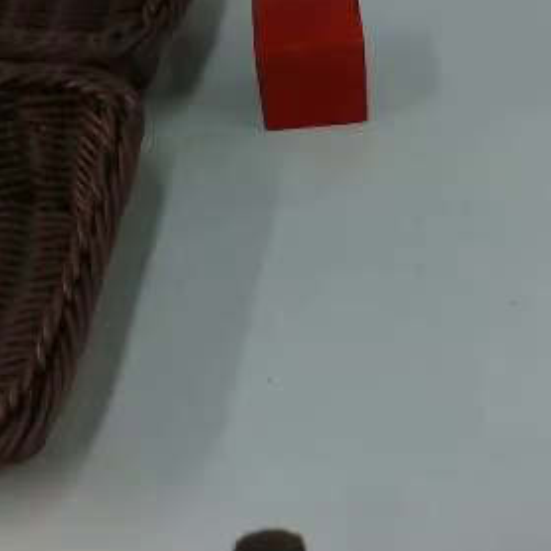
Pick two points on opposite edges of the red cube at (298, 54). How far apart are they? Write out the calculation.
Real size ≈ 4.8 cm
Endpoints: (257, 57), (363, 50)
Apparent size = √((363 − 257)² + (57 − 50)²) = 106 px
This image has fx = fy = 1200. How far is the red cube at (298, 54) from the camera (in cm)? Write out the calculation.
Depth = focal length × real size ÷ apparent size = 1200 × 4.8 ÷ 106 = 54.3 cm
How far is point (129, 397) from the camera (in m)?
0.479
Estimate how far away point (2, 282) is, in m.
0.503
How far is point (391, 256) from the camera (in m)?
0.520
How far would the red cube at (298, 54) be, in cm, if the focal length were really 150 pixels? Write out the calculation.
Depth = focal length × real size ÷ apparent size = 150 × 4.8 ÷ 106 = 6.8 cm
